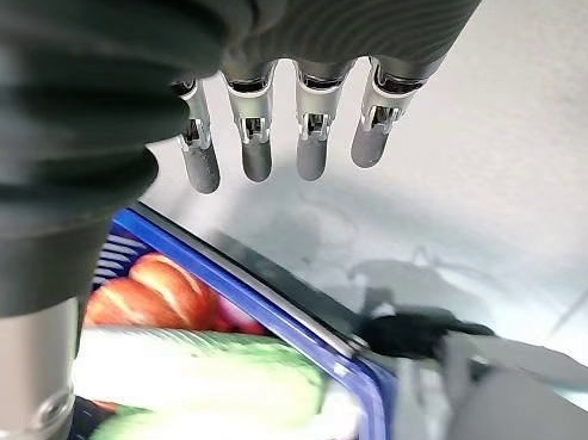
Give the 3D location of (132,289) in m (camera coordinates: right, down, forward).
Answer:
(-0.194, 0.083, 0.440)

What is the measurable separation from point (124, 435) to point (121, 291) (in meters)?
0.160

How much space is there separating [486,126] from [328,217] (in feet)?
0.945

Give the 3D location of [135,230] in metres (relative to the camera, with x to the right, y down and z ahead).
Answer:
(-0.169, 0.012, 0.396)

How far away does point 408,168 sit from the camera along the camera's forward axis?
0.671 meters

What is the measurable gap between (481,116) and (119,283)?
60.4 cm

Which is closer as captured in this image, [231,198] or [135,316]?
[135,316]

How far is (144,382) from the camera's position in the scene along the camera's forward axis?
327 mm

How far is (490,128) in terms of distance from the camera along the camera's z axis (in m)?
0.639

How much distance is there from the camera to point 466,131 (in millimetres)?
652

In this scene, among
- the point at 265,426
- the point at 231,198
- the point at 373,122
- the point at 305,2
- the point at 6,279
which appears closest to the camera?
the point at 6,279

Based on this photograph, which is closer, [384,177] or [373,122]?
[373,122]

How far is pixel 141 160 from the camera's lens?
0.201 feet

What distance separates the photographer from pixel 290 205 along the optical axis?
72.3 centimetres

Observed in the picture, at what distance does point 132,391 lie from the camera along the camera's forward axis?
0.328 m

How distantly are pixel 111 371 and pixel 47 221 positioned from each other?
345 mm

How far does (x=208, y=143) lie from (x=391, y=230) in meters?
0.546

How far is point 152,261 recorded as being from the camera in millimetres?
474

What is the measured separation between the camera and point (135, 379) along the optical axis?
328mm

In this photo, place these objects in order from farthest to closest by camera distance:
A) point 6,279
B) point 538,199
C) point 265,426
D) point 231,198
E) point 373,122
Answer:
point 231,198
point 538,199
point 265,426
point 373,122
point 6,279

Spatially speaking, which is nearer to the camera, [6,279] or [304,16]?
[6,279]

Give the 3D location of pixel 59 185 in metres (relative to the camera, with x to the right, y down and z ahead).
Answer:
(-0.030, -0.004, 0.048)

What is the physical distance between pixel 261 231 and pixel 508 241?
0.412 m
